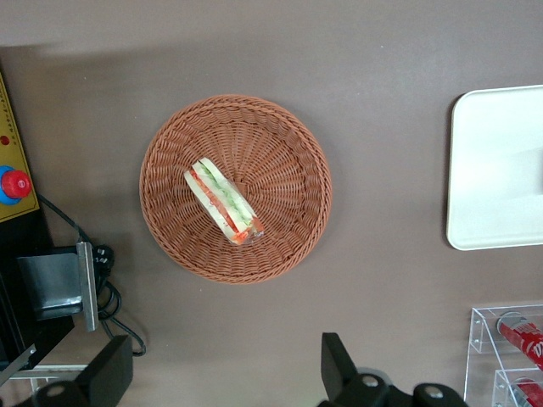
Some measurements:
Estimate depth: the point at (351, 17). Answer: 494 mm.
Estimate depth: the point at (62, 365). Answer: 643 mm.
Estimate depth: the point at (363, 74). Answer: 513 mm.
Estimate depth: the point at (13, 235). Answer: 510 mm.
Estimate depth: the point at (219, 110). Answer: 484 mm.
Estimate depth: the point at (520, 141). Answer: 535 mm.
